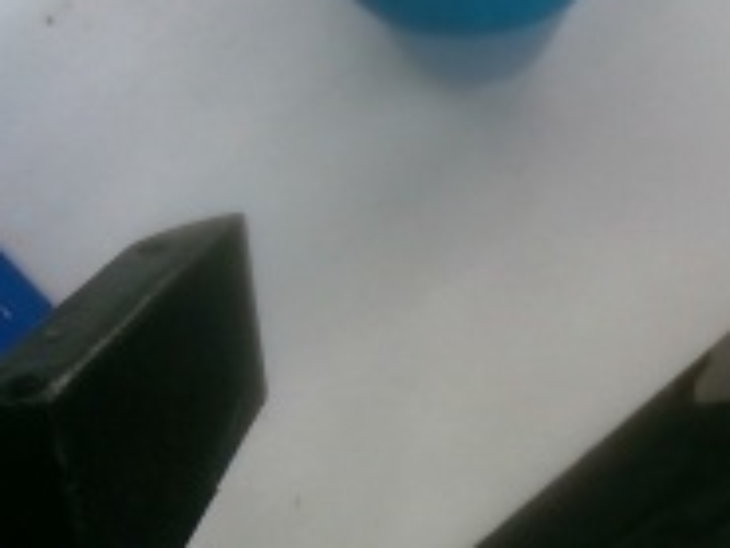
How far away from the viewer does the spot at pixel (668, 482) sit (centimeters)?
40.8 cm.

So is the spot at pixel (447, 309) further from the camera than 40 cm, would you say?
Nope.

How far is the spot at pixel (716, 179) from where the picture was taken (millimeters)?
270 mm.

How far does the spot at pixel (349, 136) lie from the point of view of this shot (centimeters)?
28.1 cm.

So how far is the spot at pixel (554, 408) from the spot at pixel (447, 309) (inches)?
2.0 in.

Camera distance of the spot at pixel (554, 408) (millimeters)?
291 mm.

